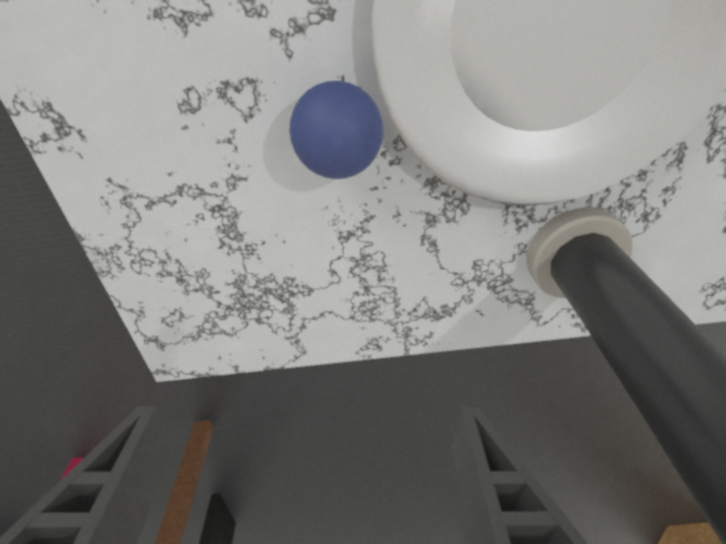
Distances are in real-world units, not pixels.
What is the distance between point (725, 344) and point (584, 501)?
1.083 metres

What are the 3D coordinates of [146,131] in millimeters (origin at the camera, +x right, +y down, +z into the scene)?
(-167, -109, 342)

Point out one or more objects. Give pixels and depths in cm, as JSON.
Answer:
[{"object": "plate", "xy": [546, 88], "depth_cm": 33.1}, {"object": "ball", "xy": [336, 129], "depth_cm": 28.2}]

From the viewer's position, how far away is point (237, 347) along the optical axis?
0.473 metres

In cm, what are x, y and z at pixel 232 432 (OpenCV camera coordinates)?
(-53.0, 65.3, 179.3)

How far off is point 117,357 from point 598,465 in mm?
2084

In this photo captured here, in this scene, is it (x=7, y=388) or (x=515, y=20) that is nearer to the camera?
(x=515, y=20)

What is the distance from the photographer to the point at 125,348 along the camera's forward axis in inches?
59.55

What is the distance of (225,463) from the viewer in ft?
6.274

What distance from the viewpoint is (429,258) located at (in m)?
0.418

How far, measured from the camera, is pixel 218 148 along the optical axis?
35.2cm

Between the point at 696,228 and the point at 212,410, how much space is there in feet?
5.515

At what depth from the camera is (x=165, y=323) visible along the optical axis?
0.451 m

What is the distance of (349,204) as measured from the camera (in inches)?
15.09

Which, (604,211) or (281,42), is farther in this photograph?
(604,211)

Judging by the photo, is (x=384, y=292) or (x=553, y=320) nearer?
(x=384, y=292)

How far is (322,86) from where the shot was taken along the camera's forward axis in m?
0.292

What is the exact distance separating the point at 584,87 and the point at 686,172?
5.19 inches
